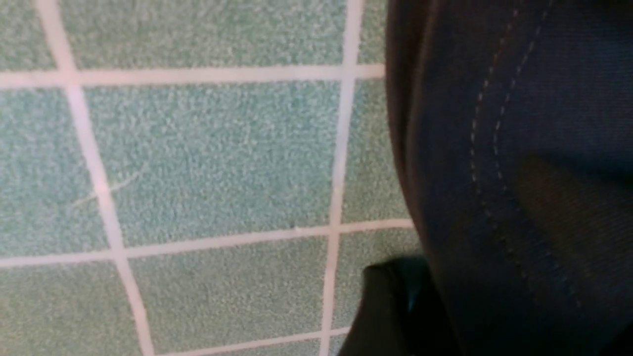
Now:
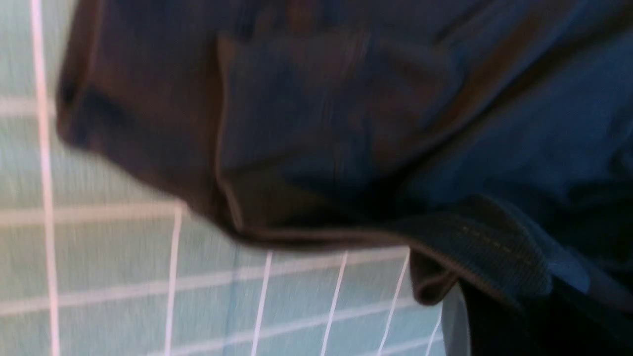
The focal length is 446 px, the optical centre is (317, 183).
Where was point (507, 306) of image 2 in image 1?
on the gripper
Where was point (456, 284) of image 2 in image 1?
on the gripper
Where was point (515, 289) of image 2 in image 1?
on the gripper
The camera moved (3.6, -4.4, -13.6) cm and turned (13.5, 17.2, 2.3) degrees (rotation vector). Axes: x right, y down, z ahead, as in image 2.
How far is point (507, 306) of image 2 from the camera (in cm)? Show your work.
Same point in image 1: it moves with the camera, so can't triangulate
Estimated depth ≈ 9.3 cm
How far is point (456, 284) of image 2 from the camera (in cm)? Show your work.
Same point in image 1: it moves with the camera, so can't triangulate
Estimated depth ≈ 10.3 cm
